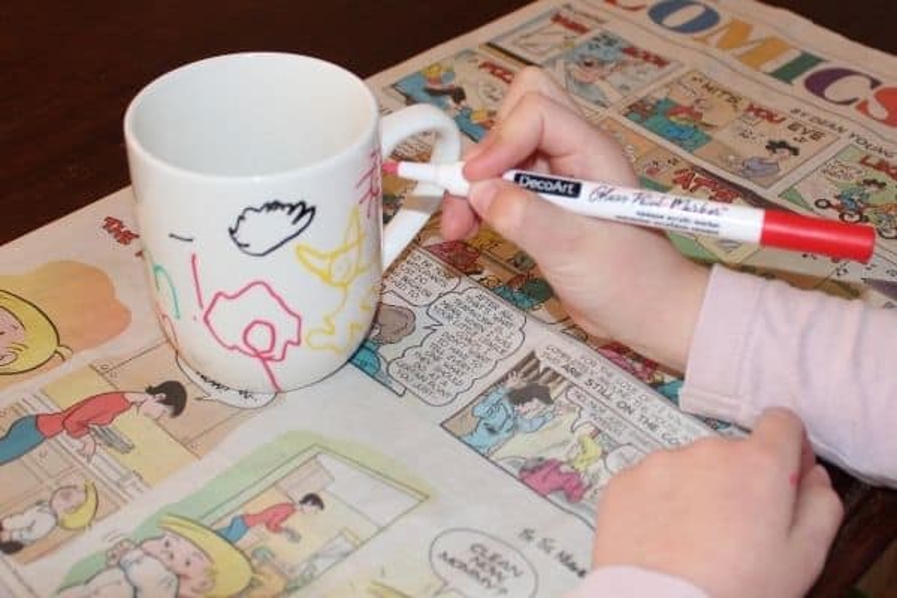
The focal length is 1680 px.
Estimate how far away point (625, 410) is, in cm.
52.9
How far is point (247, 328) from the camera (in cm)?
50.5
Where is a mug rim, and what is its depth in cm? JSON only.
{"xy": [256, 177], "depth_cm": 47.6}
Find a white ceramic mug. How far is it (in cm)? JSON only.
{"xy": [268, 211], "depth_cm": 48.2}
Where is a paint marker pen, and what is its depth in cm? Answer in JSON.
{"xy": [670, 211], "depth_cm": 49.7}
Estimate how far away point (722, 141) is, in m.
0.649
